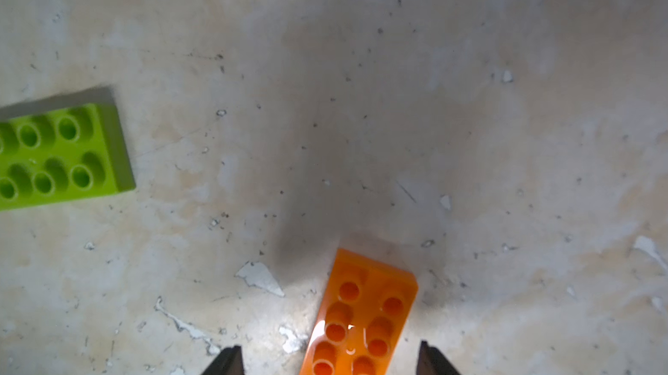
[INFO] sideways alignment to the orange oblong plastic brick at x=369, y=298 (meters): 0.018 right
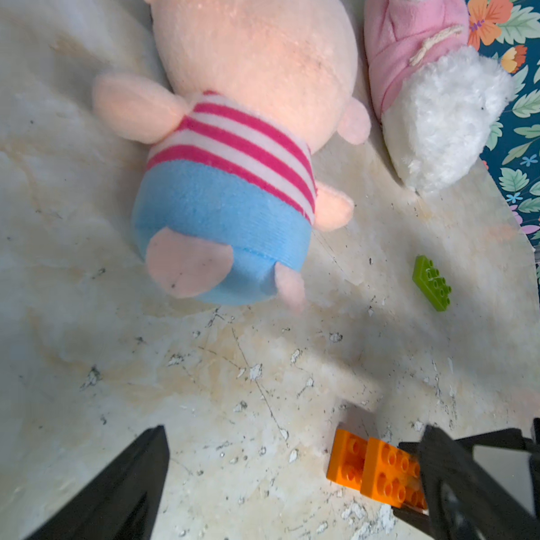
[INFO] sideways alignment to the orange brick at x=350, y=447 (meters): 0.038 right
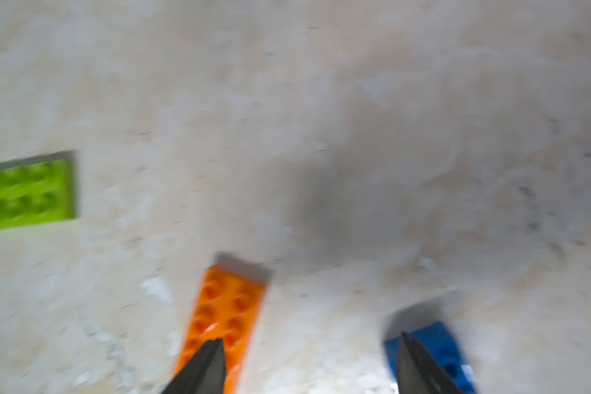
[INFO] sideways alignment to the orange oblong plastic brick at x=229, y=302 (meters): 0.034 left
